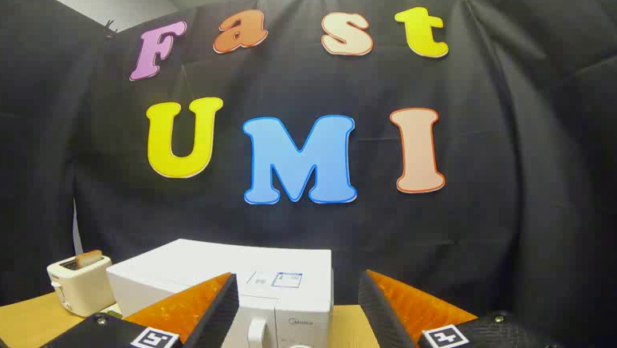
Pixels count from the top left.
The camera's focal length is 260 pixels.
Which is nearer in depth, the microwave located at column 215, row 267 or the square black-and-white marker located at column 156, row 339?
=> The square black-and-white marker.
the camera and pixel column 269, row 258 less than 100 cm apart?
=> Yep.
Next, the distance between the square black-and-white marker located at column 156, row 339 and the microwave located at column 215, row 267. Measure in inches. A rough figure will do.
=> Approximately 16 in.
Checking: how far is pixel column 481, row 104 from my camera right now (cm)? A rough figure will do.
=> Approximately 66 cm.
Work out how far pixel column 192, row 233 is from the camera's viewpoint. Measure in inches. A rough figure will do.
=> Approximately 30 in.
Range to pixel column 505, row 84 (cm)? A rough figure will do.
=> Approximately 61 cm.
